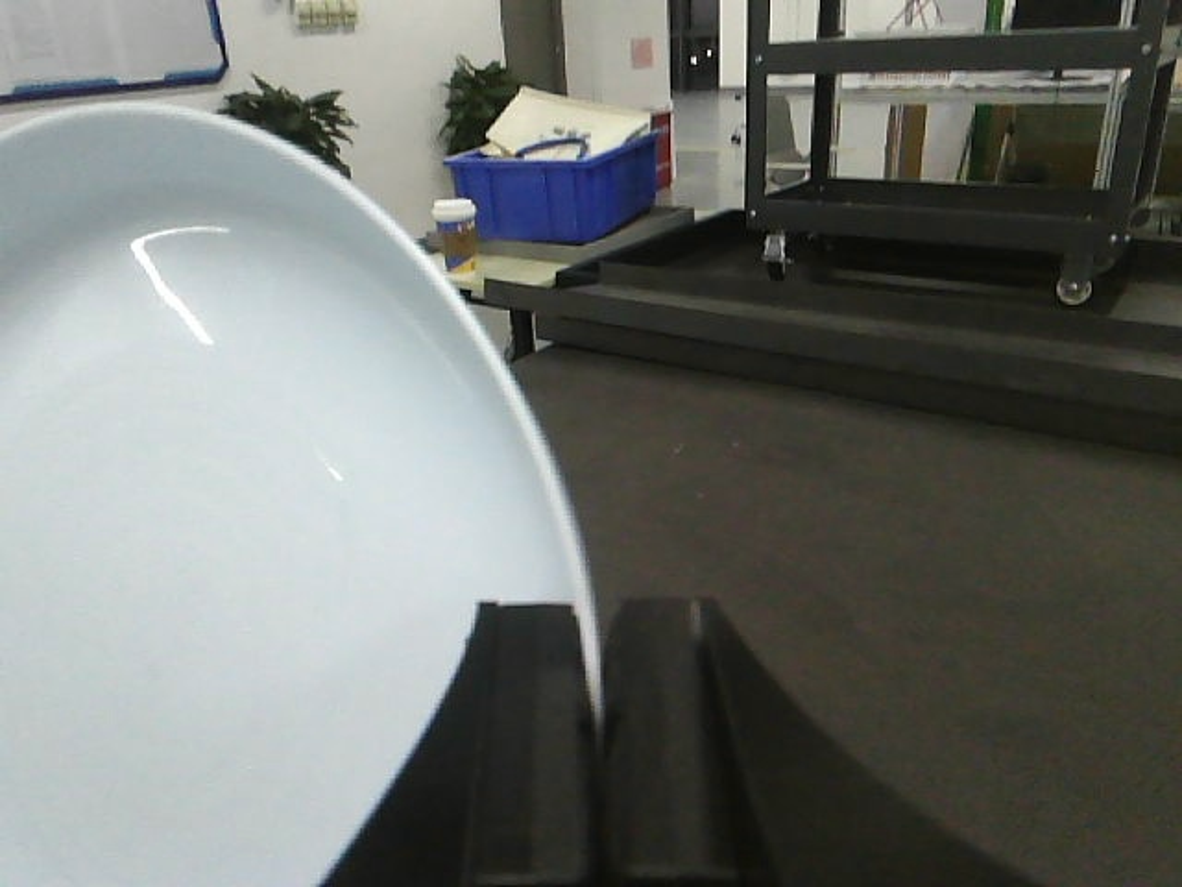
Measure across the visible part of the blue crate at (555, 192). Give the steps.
True size ≈ 15.0 cm
Opposite edges: (552, 162), (560, 241)
Size in pixels = √((560 - 552)² + (241 - 162)²) = 79 px
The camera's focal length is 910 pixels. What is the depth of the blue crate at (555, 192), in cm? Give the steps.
Depth = focal length × true size / size in pixels = 910 × 15.0 / 79 = 172.8 cm
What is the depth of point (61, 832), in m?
0.16
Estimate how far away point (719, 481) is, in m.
0.87
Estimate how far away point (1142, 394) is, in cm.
85.7
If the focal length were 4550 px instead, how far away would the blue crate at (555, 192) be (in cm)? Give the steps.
Depth = focal length × true size / size in pixels = 4550 × 15.0 / 79 = 863.9 cm
